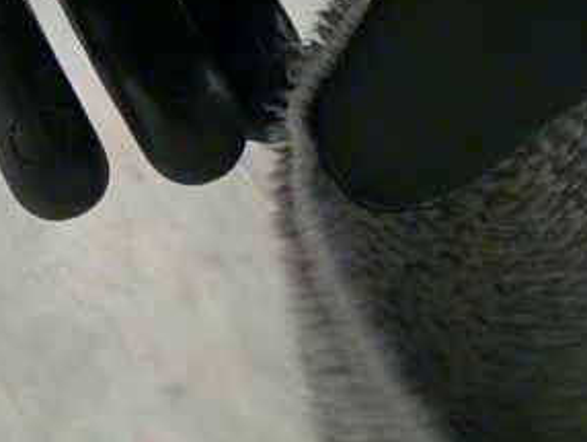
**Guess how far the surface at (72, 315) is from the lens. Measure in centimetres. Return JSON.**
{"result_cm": 51.0}

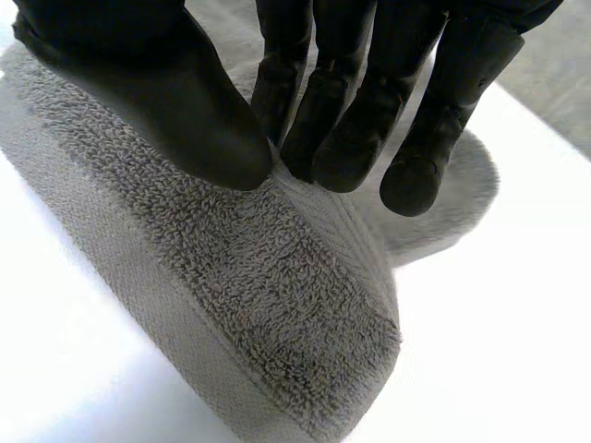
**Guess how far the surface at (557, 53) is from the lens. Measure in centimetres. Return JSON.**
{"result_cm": 58.9}

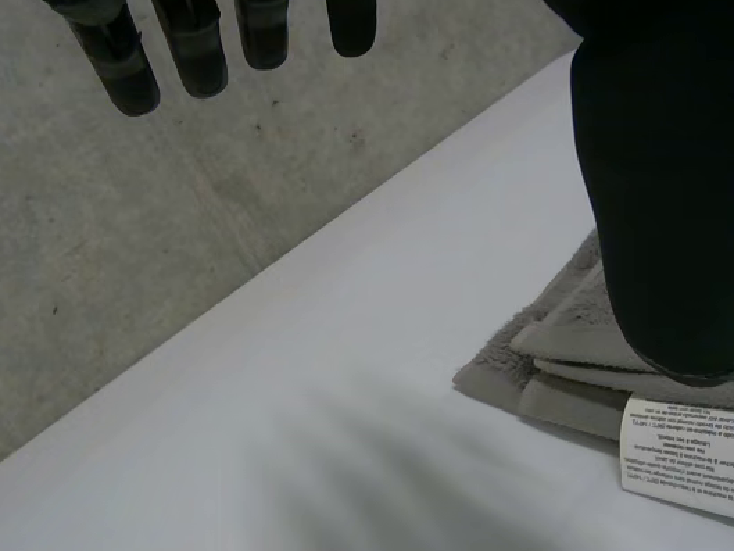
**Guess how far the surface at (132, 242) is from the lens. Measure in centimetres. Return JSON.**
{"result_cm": 62.1}

